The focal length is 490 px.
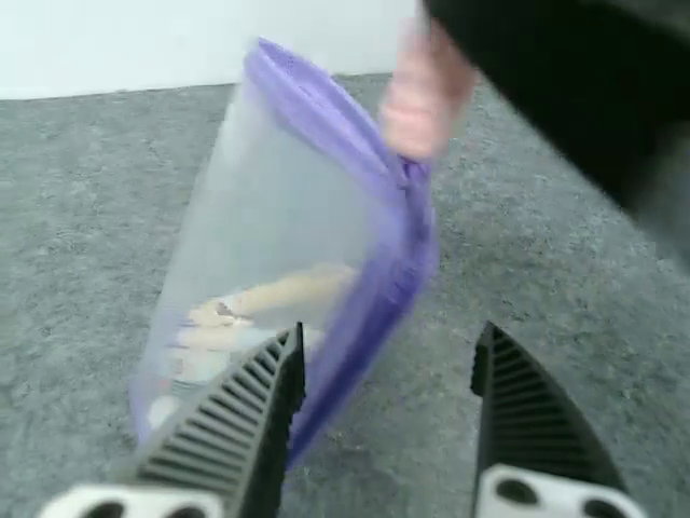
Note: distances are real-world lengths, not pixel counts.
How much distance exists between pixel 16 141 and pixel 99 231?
122 millimetres

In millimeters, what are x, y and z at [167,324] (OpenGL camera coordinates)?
(-118, -43, -328)

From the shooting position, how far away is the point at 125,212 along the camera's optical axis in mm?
376

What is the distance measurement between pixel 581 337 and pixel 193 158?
343 mm

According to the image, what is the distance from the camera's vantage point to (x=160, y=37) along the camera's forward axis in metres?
0.425

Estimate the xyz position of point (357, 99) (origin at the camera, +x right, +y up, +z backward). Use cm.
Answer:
(1.4, 16.2, -49.4)

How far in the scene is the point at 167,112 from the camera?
44.5 cm

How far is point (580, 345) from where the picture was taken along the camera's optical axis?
1.188ft

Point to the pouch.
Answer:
(292,247)

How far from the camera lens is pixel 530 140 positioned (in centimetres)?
49.5

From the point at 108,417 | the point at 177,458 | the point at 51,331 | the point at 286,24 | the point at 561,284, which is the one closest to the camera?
the point at 177,458

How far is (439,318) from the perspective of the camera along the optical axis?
1.180ft

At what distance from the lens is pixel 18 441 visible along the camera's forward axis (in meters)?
0.275

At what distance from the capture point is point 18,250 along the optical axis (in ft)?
1.129

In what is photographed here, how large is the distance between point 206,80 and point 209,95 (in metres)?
0.018

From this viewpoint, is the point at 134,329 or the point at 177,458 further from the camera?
the point at 134,329

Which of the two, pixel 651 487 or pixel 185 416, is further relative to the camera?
pixel 651 487

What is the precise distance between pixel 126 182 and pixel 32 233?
7.7cm
